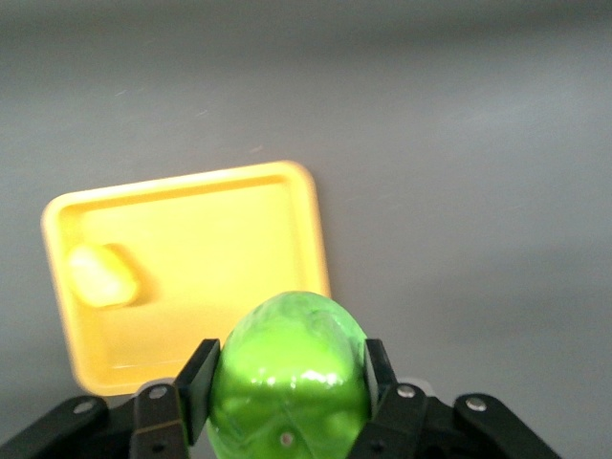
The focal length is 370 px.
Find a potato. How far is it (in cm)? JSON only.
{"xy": [102, 275], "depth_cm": 42.3}
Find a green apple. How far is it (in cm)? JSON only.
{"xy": [289, 367], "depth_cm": 12.7}
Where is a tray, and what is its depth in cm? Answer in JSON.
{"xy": [248, 240], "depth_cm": 47.0}
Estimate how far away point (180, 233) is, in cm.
47.1
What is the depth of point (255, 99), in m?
0.45
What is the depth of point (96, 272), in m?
0.42
